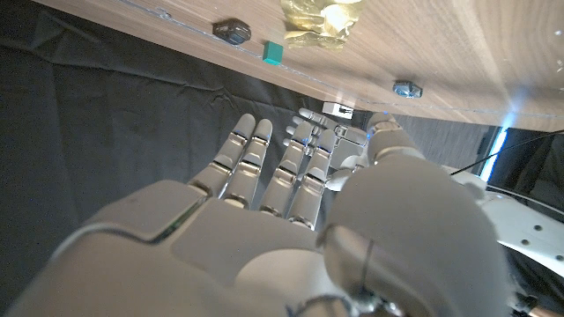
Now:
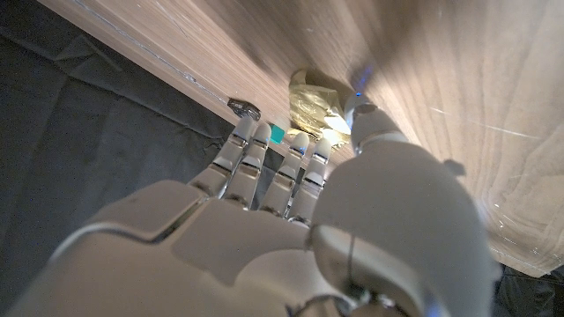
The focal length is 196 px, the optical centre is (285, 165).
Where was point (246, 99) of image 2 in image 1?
[229, 15]
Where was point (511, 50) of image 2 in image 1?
out of view
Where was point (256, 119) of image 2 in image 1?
[247, 38]
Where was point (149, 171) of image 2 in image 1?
[167, 140]
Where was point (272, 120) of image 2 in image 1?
[266, 34]
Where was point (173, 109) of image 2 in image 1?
[165, 70]
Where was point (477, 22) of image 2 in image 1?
out of view
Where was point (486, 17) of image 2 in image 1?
out of view
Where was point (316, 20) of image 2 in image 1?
out of view
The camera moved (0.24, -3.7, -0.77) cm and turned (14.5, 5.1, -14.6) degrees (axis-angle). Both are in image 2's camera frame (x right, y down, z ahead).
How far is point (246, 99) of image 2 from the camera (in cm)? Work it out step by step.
Same point in image 1: (229, 15)
Lens distortion: small, but non-square pixels can throw off triangulation
Depth ≈ 31.2 cm
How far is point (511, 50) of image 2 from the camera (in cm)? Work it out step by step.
Same point in image 1: out of view, so can't triangulate
Depth ≈ 7.0 cm
